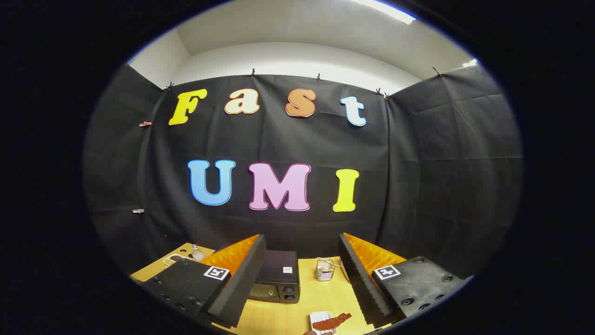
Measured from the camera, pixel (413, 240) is sixty-nine centimetres away.
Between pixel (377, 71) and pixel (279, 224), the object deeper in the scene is pixel (377, 71).
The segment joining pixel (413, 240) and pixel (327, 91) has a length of one hundred thirty-one centimetres.
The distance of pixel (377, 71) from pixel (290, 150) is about one hundred thirty-two centimetres.
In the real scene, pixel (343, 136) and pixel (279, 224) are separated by seventy-four centimetres, point to point.
